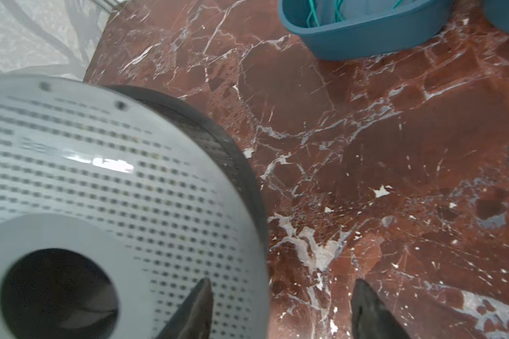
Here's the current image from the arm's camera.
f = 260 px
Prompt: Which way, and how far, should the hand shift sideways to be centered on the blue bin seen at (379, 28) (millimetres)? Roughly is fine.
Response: Right 88mm.

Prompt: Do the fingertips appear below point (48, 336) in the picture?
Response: No.

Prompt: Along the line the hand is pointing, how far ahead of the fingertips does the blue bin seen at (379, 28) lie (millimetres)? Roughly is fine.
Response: 175mm.

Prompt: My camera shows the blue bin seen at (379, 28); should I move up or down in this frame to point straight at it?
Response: Up.

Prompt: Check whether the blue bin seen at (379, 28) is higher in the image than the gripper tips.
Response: Yes.

